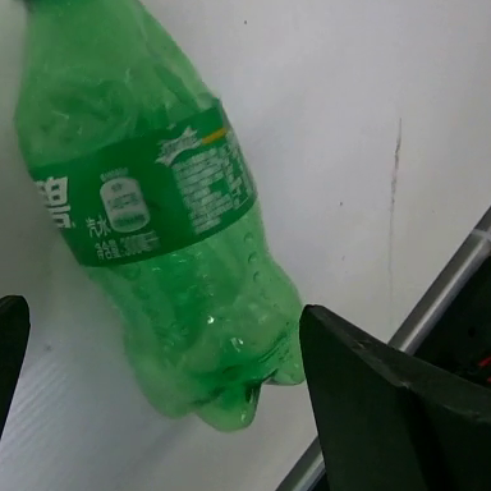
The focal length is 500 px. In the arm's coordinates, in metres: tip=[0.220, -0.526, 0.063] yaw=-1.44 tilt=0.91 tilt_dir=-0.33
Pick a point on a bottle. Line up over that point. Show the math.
Bottle: at (128, 145)
Going straight down, the gripper lands at: (161, 311)
Gap right in the image ≈ -0.015 m
Gap up in the image ≈ 0.046 m
Image right, in the arm's axes = (cos(yaw), sin(yaw)) = (cos(-1.44), sin(-1.44)) = (0.130, -0.991)
Image up, in the arm's axes = (-sin(yaw), cos(yaw)) = (0.991, 0.130)
Move = gap right × image right + gap up × image up = -0.015 × (0.130, -0.991) + 0.046 × (0.991, 0.130) = (0.044, 0.021) m
Goal = tip + move = (0.220, -0.526) + (0.044, 0.021) = (0.264, -0.505) m
Length of the move = √(0.044² + 0.021²) = 0.049 m
Lined up before the move (within 0.02 m)? 0.049 ≥ 0.02, so no
